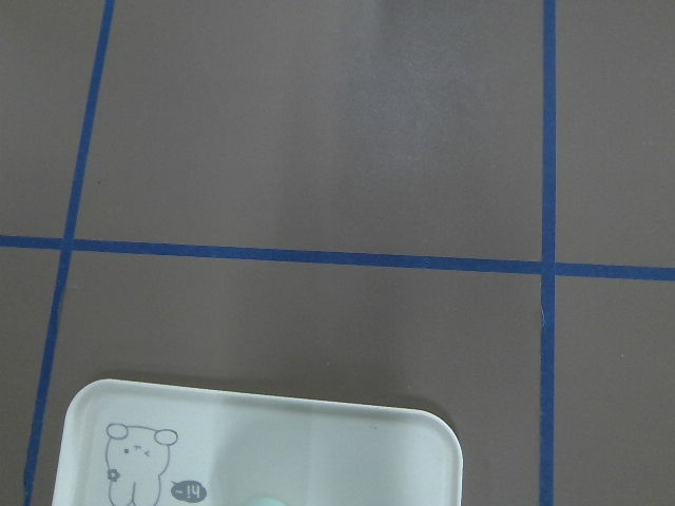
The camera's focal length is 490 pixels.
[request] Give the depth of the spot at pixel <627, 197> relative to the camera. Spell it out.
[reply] thirty-eight centimetres
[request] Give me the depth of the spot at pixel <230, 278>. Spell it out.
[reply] forty-one centimetres
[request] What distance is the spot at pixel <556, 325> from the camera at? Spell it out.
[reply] thirty-seven centimetres
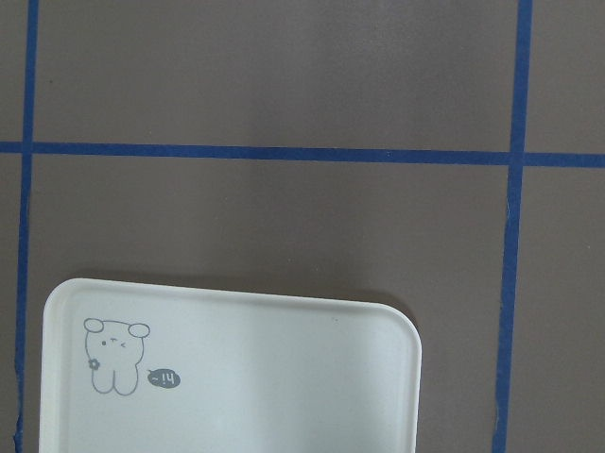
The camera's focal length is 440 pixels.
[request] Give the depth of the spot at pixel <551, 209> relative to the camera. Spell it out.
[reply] thirty-two centimetres
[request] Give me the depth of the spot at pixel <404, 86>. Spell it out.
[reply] thirty-three centimetres
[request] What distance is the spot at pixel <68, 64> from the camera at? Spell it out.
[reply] thirty-seven centimetres
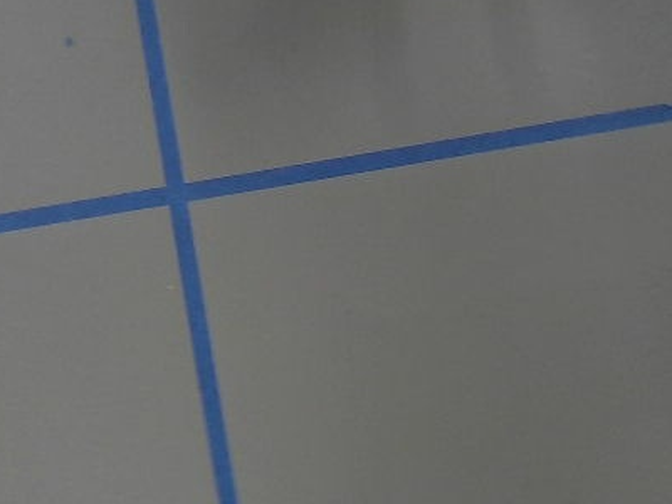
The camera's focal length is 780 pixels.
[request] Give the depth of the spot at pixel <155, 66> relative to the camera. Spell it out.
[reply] forty centimetres
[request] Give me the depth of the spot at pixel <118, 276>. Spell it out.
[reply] forty centimetres
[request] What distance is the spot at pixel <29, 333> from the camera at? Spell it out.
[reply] thirty-nine centimetres
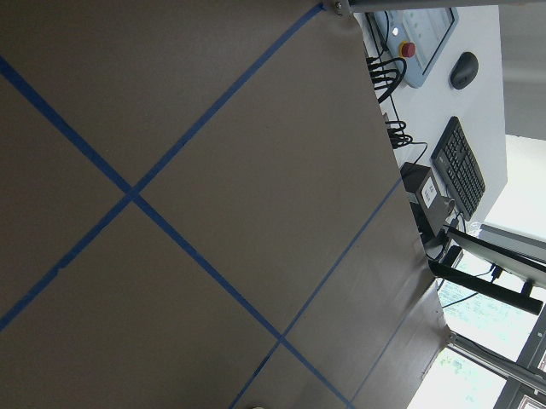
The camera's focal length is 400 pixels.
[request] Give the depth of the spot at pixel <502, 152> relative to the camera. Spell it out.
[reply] one hundred forty-one centimetres
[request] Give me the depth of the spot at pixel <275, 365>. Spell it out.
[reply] seventy centimetres
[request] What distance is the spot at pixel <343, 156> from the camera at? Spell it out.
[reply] sixty-five centimetres
